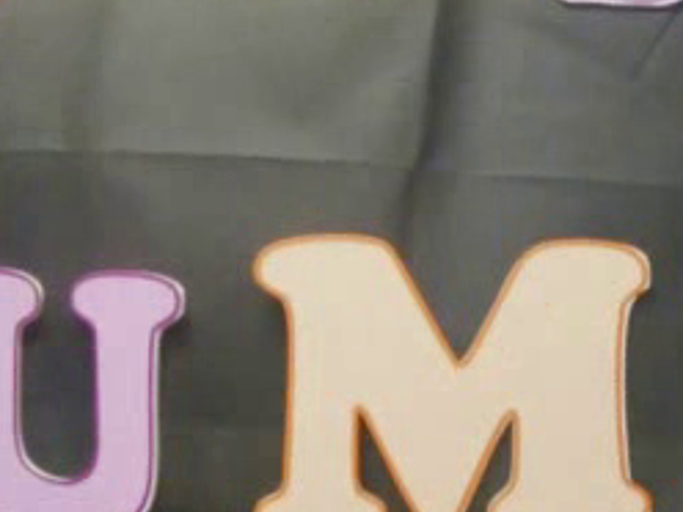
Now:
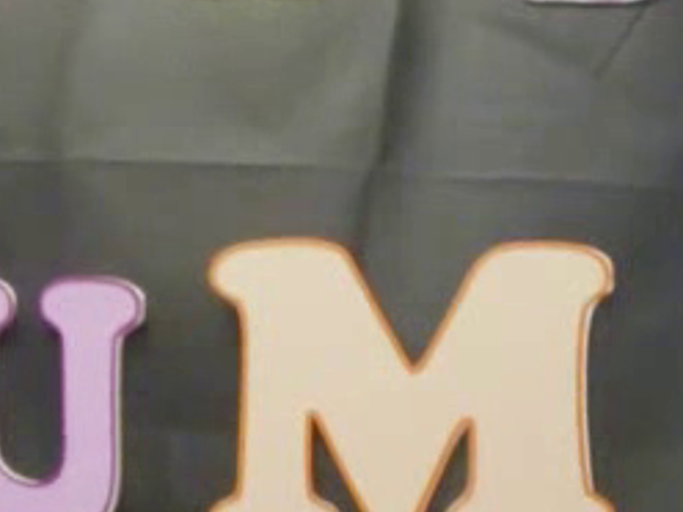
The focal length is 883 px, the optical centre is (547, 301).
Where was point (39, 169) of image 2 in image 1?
[65, 160]
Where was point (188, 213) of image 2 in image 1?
[224, 207]
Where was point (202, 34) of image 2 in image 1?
[236, 26]
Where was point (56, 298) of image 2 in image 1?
[89, 292]
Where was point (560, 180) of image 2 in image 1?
[596, 179]
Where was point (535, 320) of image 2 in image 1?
[575, 316]
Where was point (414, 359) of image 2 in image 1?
[459, 354]
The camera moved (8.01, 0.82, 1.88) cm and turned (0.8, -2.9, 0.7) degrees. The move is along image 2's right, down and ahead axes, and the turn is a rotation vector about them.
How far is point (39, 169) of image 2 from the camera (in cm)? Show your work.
Same point in image 1: (65, 160)
Lens distortion: too large to triangulate
Depth ~ 79.3 cm
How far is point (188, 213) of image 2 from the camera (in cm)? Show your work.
Same point in image 1: (224, 207)
Lens distortion: too large to triangulate
Depth ~ 79.9 cm
